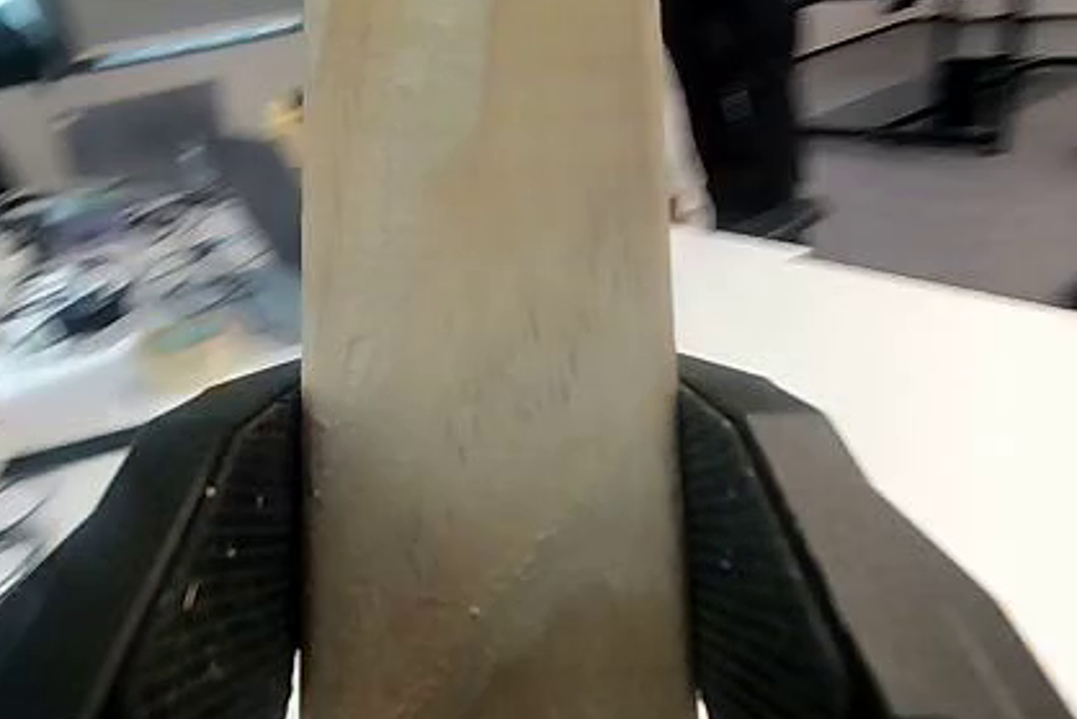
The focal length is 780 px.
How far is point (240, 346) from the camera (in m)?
0.837
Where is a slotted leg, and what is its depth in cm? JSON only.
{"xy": [488, 168], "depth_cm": 7.9}
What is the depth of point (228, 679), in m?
0.066
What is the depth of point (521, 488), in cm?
7.7
